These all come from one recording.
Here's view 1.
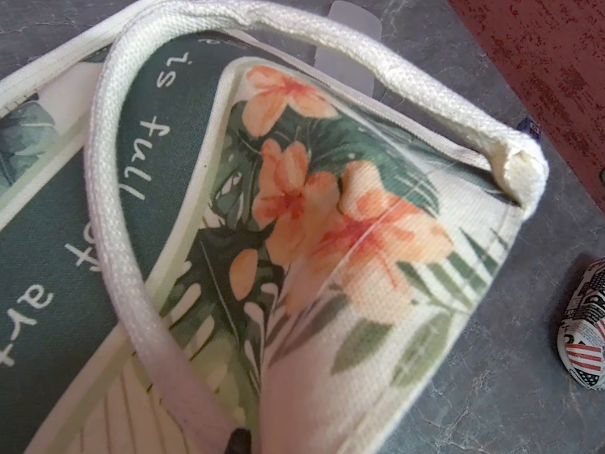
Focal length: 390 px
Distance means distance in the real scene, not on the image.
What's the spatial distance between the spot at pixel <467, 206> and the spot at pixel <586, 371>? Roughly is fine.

40 cm

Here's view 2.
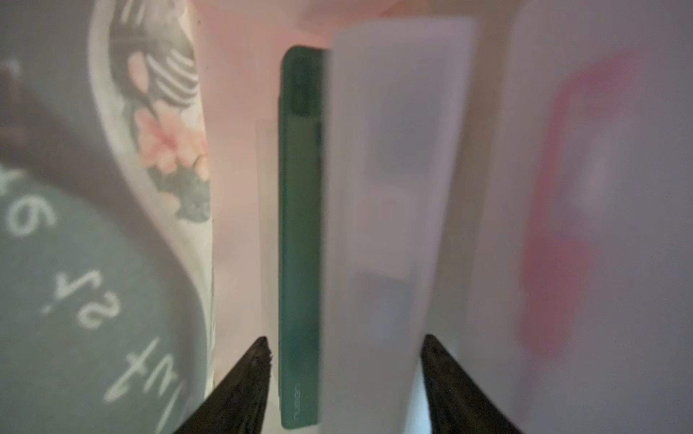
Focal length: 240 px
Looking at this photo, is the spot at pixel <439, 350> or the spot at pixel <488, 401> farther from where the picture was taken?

the spot at pixel <439, 350>

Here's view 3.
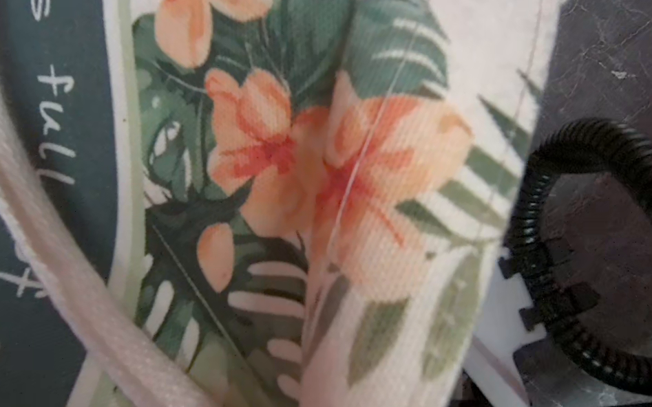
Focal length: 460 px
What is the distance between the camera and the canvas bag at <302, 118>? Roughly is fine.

10 cm

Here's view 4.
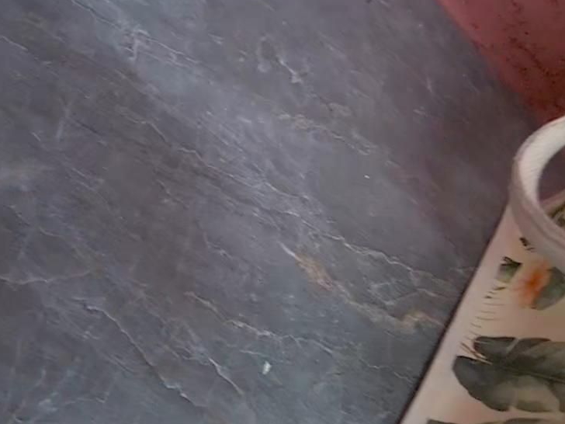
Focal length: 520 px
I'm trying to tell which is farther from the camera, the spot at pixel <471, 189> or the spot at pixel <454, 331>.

the spot at pixel <471, 189>

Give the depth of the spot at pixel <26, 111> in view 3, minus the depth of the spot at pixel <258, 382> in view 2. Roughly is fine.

5 cm

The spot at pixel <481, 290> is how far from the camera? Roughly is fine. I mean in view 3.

7 cm

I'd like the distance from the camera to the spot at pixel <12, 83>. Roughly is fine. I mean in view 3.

14 cm

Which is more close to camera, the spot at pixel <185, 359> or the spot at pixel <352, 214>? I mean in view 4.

the spot at pixel <185, 359>

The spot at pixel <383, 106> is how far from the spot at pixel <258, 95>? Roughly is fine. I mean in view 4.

11 cm

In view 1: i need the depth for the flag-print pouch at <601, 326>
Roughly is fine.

41 cm

